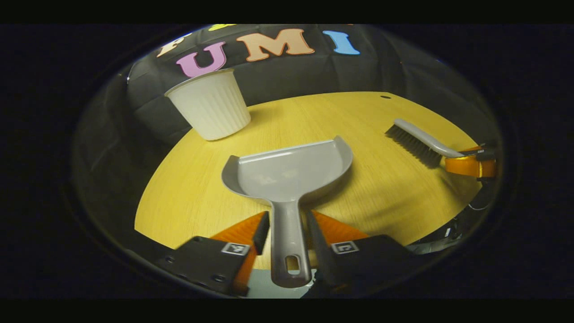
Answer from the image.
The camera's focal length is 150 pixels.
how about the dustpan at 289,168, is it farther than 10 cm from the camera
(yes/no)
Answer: yes
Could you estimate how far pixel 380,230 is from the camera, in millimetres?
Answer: approx. 119 mm
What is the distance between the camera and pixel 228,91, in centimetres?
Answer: approx. 30.7 cm
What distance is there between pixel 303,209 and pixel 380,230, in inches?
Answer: approx. 3.9 in
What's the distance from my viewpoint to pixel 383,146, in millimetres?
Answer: approx. 228 mm
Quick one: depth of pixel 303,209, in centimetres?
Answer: approx. 16.7 cm
